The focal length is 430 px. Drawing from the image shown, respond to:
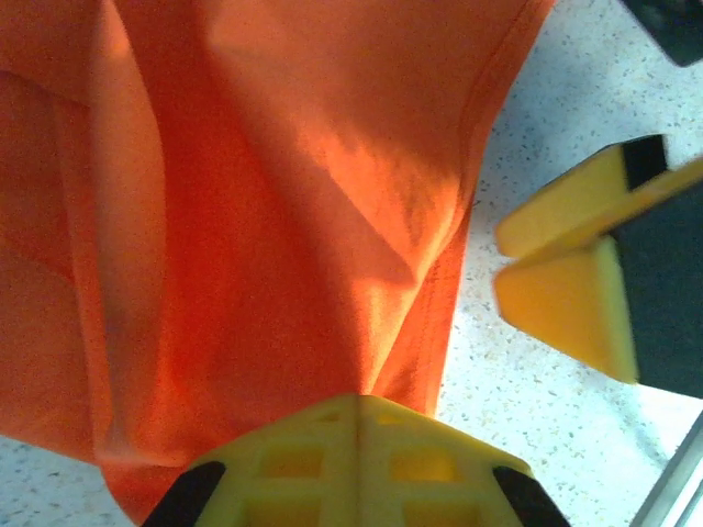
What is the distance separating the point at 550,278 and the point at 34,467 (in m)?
0.20

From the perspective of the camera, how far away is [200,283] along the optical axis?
17.1 centimetres

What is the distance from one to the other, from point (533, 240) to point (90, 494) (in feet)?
0.71

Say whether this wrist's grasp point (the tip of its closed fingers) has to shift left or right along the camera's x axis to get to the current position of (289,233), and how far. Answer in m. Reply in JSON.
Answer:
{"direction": "left", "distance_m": 0.026}

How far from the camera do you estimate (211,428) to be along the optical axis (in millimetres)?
167

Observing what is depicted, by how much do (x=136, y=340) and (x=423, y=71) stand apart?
0.17 meters

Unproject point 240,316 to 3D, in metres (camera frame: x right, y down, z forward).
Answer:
(-0.045, 0.022, 0.173)

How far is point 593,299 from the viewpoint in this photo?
0.315 ft

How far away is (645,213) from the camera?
0.290 ft

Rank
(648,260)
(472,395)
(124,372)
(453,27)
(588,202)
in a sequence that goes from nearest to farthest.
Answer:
(648,260), (124,372), (588,202), (453,27), (472,395)

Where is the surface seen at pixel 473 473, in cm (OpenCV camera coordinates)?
(1.7, 3.0, 6.1)

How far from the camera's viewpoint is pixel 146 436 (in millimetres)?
155

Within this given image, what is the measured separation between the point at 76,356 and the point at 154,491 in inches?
2.35

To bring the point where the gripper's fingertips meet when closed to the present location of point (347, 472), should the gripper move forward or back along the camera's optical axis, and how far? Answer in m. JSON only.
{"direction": "back", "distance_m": 0.032}

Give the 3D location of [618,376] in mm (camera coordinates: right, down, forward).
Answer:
(61, 26, 97)

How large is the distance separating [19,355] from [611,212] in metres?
0.20

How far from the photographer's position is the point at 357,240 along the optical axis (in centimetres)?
16.5

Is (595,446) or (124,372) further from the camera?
(595,446)

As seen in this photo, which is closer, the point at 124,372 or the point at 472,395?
the point at 124,372

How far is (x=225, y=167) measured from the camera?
171mm

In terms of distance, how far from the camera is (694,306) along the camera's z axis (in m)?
0.09

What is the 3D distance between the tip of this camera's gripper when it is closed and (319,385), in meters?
0.07

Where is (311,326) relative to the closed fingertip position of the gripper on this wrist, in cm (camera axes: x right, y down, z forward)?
(-1.7, -0.9, 7.4)

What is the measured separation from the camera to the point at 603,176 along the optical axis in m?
0.18

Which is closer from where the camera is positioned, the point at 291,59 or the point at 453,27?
the point at 291,59

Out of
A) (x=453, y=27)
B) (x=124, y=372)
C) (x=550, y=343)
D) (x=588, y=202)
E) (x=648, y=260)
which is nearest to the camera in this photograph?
(x=648, y=260)

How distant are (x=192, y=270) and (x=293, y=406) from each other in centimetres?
6.7
